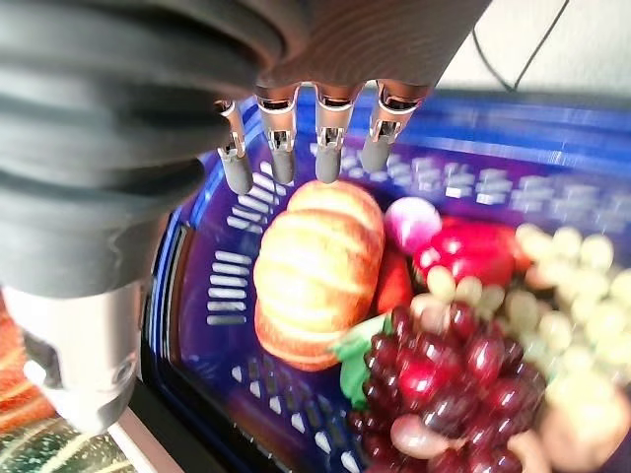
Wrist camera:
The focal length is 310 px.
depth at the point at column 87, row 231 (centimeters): 4.5
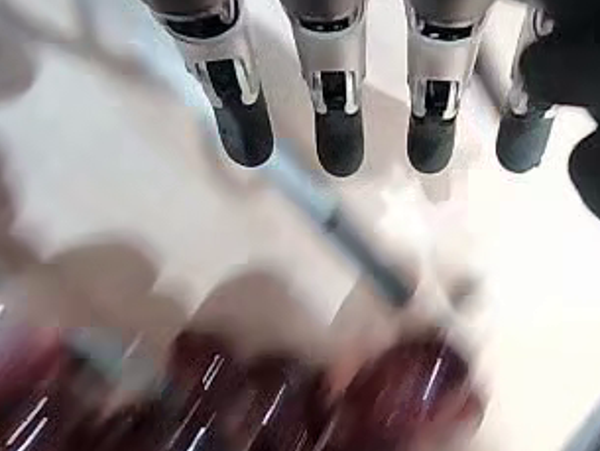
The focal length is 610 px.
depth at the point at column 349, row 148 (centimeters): 16.2
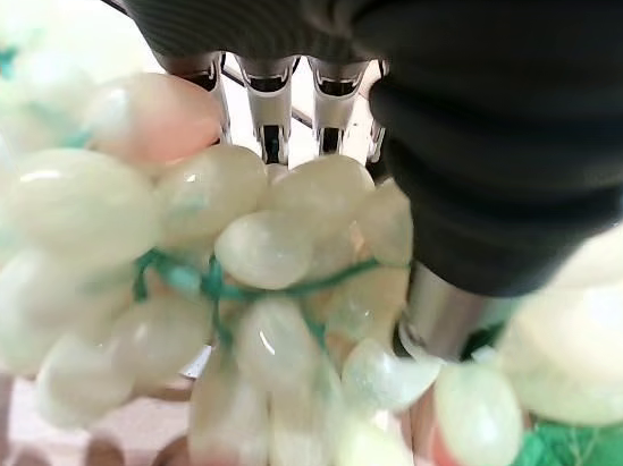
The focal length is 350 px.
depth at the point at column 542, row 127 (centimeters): 4.6
